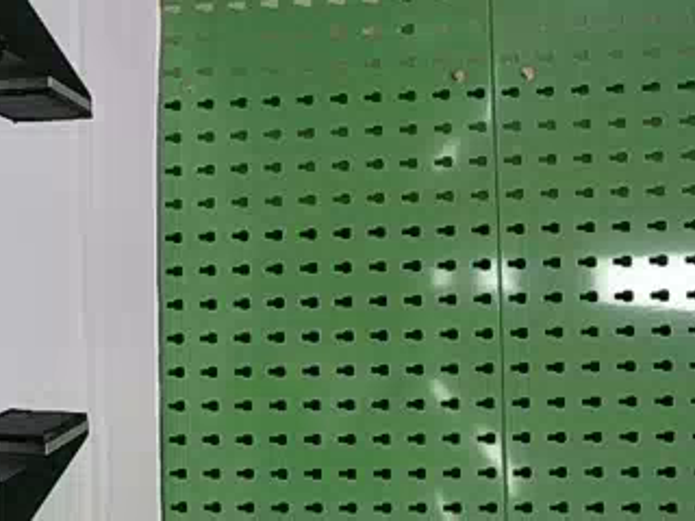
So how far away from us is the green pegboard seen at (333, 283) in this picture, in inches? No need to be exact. 27 in.
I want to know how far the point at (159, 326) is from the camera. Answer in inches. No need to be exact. 26 in.
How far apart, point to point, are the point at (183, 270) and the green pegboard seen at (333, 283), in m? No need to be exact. 0.22 m.
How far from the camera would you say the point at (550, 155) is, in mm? 708 mm.
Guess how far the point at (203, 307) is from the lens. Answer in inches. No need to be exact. 26 in.
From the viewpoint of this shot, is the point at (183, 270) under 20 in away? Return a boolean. False
